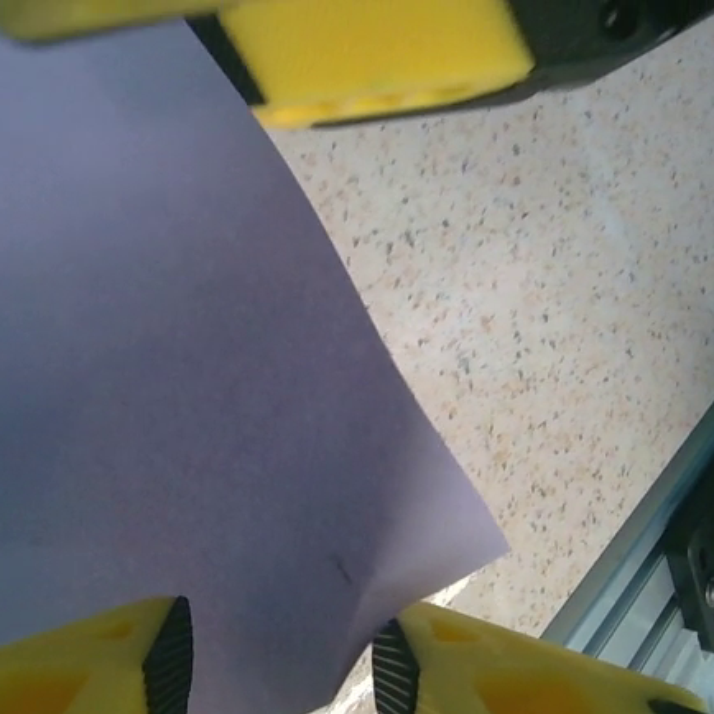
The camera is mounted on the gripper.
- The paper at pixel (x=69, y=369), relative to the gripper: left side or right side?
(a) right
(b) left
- (b) left
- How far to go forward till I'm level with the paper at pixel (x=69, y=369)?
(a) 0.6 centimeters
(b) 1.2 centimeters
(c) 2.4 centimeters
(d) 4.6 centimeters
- (d) 4.6 centimeters
